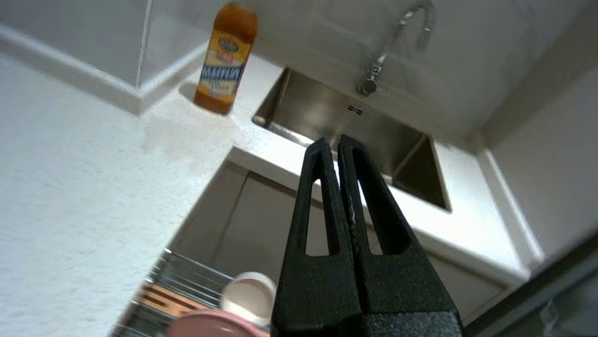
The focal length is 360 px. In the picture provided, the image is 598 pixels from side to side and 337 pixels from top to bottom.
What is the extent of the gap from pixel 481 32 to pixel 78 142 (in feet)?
3.322

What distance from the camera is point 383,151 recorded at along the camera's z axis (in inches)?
45.69

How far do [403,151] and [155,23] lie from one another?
836 millimetres

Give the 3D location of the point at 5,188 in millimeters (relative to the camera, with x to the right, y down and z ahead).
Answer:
(-310, 22, 378)

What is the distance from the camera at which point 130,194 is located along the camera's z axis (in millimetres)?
439

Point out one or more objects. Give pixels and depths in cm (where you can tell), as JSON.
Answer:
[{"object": "wooden block", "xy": [161, 299], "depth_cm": 65.3}, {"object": "sink", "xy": [339, 130]}, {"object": "counter", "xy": [55, 196], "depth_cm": 39.5}, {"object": "plate", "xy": [212, 332], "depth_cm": 62.9}, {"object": "bowl", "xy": [249, 297], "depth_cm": 73.0}]

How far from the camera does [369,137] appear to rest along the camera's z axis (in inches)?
44.96

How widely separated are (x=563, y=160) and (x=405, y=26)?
54.1cm

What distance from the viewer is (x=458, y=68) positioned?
1.066 metres

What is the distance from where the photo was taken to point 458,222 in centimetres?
73.1

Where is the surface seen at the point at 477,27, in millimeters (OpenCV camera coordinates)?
(498, -392, 975)

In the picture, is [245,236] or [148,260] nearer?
[148,260]

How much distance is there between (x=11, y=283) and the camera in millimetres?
323

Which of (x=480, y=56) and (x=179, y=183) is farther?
(x=480, y=56)

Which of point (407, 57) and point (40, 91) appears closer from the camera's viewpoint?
point (40, 91)

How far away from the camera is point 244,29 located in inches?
23.19

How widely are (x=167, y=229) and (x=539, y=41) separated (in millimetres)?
1065

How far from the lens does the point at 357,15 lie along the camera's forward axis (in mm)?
1029
